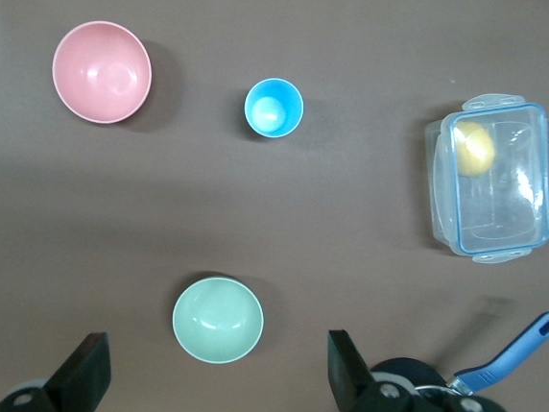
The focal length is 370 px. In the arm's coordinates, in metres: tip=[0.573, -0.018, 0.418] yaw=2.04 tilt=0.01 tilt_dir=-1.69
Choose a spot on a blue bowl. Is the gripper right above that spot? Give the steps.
Blue bowl: pixel (274, 103)
Spot straight below the gripper: (237, 209)
Error right in the picture ≈ 0.059 m
Error up in the picture ≈ 0.160 m
Picture right, in the arm's axes = (cos(yaw), sin(yaw)) = (cos(2.04), sin(2.04)) = (-0.452, 0.892)
Picture up, in the arm's axes = (-sin(yaw), cos(yaw)) = (-0.892, -0.452)
Move = error right · picture right + error up · picture up = 0.059 · (-0.452, 0.892) + 0.160 · (-0.892, -0.452) = (-0.169, -0.020) m
Target = tip + move = (0.573, -0.018) + (-0.169, -0.020) = (0.404, -0.038) m
Length of the move = √((-0.169)² + (-0.020)²) = 0.170 m
Lined up (within 0.02 m)? 0.170 ≥ 0.02, so no
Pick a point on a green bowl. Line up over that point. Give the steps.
Green bowl: pixel (217, 311)
Spot straight below the gripper: (237, 209)
Error right in the picture ≈ -0.035 m
Error up in the picture ≈ -0.165 m
Picture right, in the arm's axes = (cos(yaw), sin(yaw)) = (cos(2.04), sin(2.04)) = (-0.452, 0.892)
Picture up, in the arm's axes = (-sin(yaw), cos(yaw)) = (-0.892, -0.452)
Move = error right · picture right + error up · picture up = -0.035 · (-0.452, 0.892) + (-0.165) · (-0.892, -0.452) = (0.163, 0.043) m
Target = tip + move = (0.573, -0.018) + (0.163, 0.043) = (0.736, 0.025) m
Length of the move = √(0.163² + 0.043²) = 0.169 m
Already lined up (within 0.02 m)? 0.169 ≥ 0.02, so no
